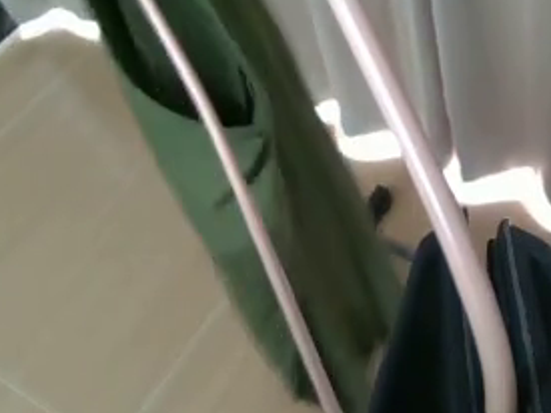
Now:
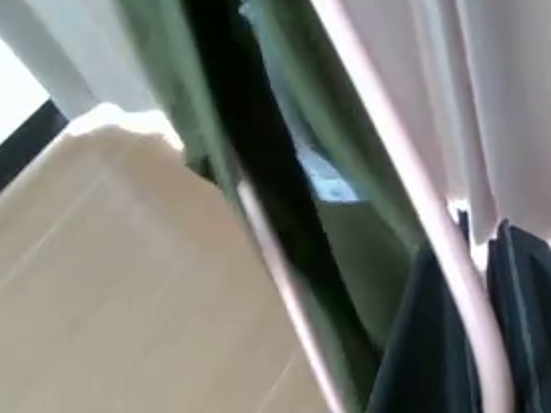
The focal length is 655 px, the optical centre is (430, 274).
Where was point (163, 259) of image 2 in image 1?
[113, 171]
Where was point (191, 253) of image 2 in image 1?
[143, 166]
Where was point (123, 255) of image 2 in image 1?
[72, 165]
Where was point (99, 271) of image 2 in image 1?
[46, 180]
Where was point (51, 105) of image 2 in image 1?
out of view
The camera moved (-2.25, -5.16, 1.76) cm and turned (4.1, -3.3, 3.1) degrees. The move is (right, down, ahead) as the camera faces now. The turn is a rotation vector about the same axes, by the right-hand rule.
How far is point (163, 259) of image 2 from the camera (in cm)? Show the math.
In image 1: (113, 171)
Lens distortion: small
Without the rotation = (113, 171) rotated by (-4.1, 3.3, -3.1) degrees = (157, 236)
Disparity in y = 236 - 259 = -23 px
Pixels from centre = 236 - 274 = -38 px
Depth = (focal length * move down - pixels from centre * move ahead) / disparity = (655 * (-5.16) - (-38) * 1.76) / (-23) = (-3379.8 - (-66.88)) / (-23) = -3312.92 / (-23) = 144.0 cm
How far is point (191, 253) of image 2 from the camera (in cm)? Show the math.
In image 1: (143, 166)
Lens distortion: small
Without the rotation = (143, 166) rotated by (-4.1, 3.3, -3.1) degrees = (185, 230)
Disparity in y = 230 - 253 = -23 px
Pixels from centre = 230 - 274 = -44 px
Depth = (focal length * move down - pixels from centre * move ahead) / disparity = (655 * (-5.16) - (-44) * 1.76) / (-23) = (-3379.8 - (-77.44)) / (-23) = -3302.36 / (-23) = 143.6 cm
